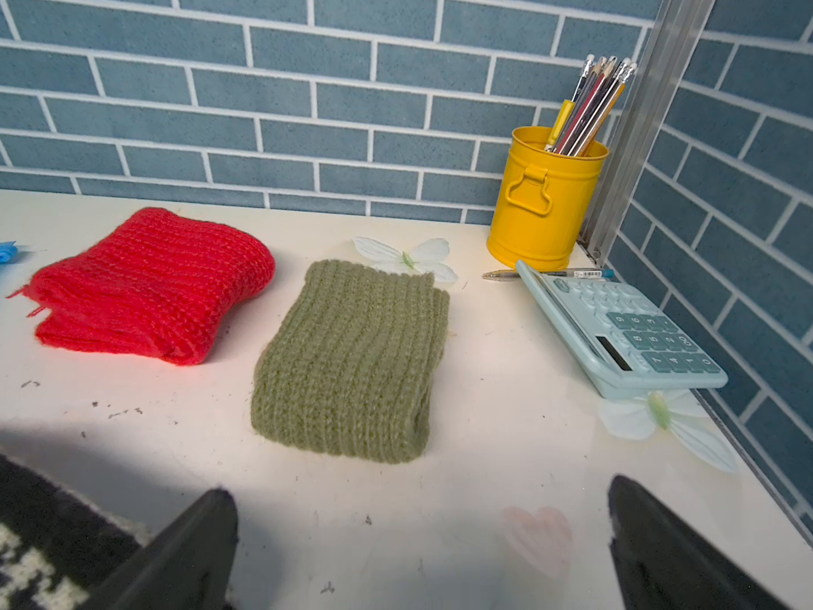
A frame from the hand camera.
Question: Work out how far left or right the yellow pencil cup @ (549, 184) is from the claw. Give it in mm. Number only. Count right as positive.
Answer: +128

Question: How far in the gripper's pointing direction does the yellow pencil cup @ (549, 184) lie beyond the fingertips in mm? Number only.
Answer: 297

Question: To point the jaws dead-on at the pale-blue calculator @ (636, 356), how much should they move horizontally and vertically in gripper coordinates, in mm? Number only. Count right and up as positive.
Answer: [+169, -91]

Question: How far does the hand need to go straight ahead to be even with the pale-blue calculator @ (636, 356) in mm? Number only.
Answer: 173

